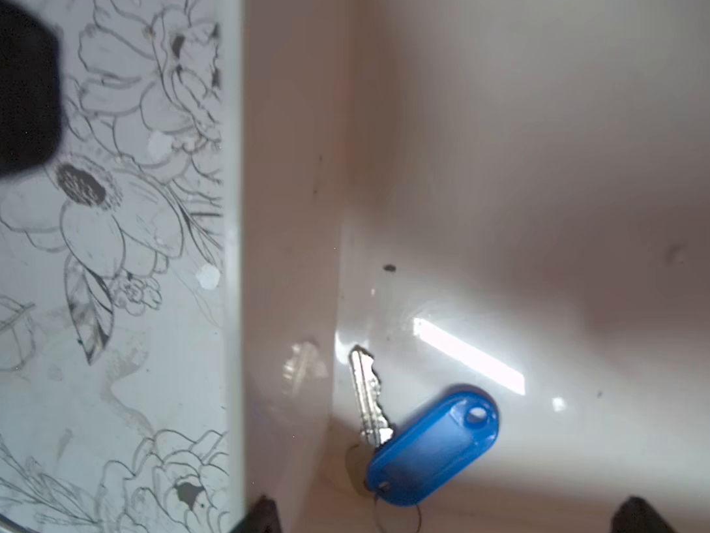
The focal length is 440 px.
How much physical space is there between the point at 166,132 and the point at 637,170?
0.624 feet

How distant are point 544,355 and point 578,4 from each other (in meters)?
0.104

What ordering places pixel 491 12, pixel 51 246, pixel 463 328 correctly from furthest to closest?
pixel 51 246 > pixel 463 328 > pixel 491 12

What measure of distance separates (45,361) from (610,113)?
27.8 centimetres

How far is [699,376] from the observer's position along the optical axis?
13.4 centimetres

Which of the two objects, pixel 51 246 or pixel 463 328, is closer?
pixel 463 328

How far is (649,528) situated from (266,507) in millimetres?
74

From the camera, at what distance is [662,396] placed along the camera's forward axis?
5.49 inches

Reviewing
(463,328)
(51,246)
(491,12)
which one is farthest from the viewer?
(51,246)

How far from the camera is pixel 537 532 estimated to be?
0.156 meters

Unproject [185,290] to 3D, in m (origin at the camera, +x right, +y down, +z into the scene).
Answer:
(-0.076, 0.011, 0.228)

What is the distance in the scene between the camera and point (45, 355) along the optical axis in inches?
10.06

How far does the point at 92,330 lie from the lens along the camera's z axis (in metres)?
0.246

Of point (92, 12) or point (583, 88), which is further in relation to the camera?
point (92, 12)

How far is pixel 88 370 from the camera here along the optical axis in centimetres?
25.2

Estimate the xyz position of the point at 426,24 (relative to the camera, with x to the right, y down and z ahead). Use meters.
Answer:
(0.020, -0.060, 0.118)

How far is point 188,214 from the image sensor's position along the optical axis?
21.9 centimetres

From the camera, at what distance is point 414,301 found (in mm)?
143

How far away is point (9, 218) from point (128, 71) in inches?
3.52

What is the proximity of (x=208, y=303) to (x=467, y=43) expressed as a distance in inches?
6.44

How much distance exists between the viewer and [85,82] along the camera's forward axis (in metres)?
0.217

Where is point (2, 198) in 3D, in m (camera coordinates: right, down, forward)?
(-0.154, -0.028, 0.240)

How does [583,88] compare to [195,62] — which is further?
[195,62]
